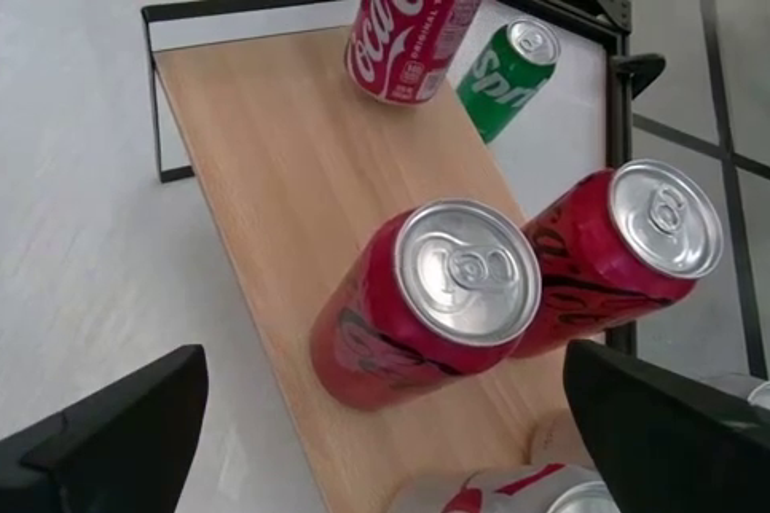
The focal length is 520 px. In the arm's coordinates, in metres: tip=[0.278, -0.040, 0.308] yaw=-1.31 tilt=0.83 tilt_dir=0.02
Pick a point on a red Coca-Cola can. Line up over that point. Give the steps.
Red Coca-Cola can: pixel (624, 239)
Where the gripper would land: (245, 485)
Offset right in the picture ≈ 0.117 m
Offset up in the picture ≈ 0.074 m
Picture right, in the arm's axes = (cos(yaw), sin(yaw)) = (cos(-1.31), sin(-1.31)) = (0.258, -0.966)
Picture up, in the arm's axes = (-sin(yaw), cos(yaw)) = (0.966, 0.258)
Move = offset right × picture right + offset up × picture up = 0.117 × (0.258, -0.966) + 0.074 × (0.966, 0.258) = (0.102, -0.094) m
Goal = tip + move = (0.278, -0.040) + (0.102, -0.094) = (0.380, -0.134) m
Distance to move = √(0.102² + (-0.094)²) = 0.139 m
Lined up already (within 0.02 m)? 0.139 ≥ 0.02, so no
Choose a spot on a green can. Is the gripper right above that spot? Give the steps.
Green can: pixel (507, 77)
Where the gripper would land: (245, 485)
Offset right in the picture ≈ 0.194 m
Offset up in the picture ≈ 0.338 m
Picture right, in the arm's axes = (cos(yaw), sin(yaw)) = (cos(-1.31), sin(-1.31)) = (0.258, -0.966)
Picture up, in the arm's axes = (-sin(yaw), cos(yaw)) = (0.966, 0.258)
Move = offset right × picture right + offset up × picture up = 0.194 × (0.258, -0.966) + 0.338 × (0.966, 0.258) = (0.377, -0.100) m
Goal = tip + move = (0.278, -0.040) + (0.377, -0.100) = (0.655, -0.140) m
Distance to move = √(0.377² + (-0.100)²) = 0.390 m
Lined up (within 0.02 m)? 0.390 ≥ 0.02, so no
